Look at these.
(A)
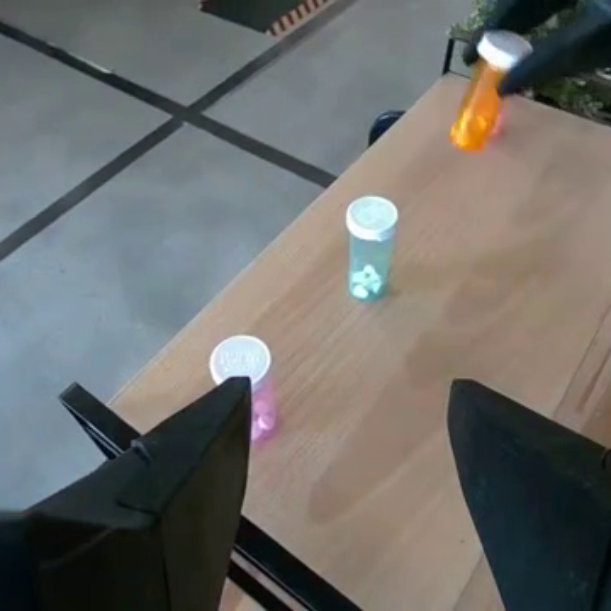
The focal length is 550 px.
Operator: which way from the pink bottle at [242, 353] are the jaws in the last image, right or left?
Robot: Right
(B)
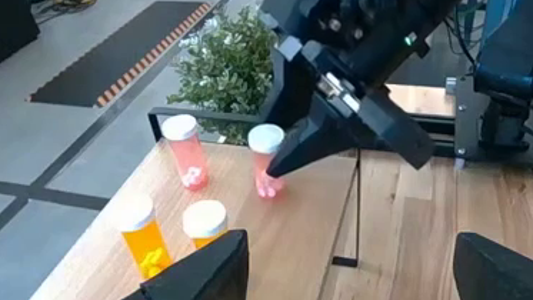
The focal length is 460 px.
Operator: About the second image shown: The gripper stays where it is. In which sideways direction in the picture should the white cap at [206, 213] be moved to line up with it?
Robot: Right
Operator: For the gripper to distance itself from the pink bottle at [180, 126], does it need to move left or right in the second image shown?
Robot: Right
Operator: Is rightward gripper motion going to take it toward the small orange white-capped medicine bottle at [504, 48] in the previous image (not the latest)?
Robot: Yes
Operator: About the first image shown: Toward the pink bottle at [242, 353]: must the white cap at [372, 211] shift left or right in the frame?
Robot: Left
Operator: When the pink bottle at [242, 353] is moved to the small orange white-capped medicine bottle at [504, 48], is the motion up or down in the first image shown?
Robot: Up
